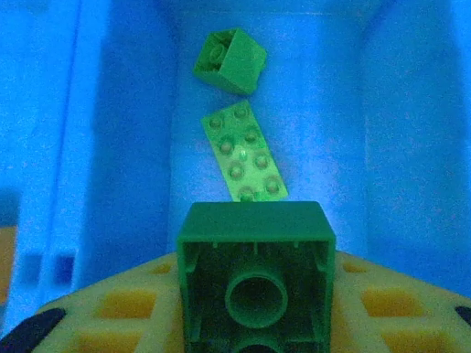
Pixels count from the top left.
> What's the camera's distance to the flat green brick at <244, 154>, in inches? Answer in JSON.
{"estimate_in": 8.4}
> open gripper how much for the tilted green brick at <230, 60>, in inches? Answer in JSON.
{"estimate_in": 1.7}
> What's the depth to the tilted green brick at <230, 60>, in inches? Answer in JSON.
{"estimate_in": 8.6}
> Say how far the flat green brick at <244, 154> is from the tilted green brick at <230, 60>. Measure in inches. Answer in JSON.
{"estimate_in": 2.3}
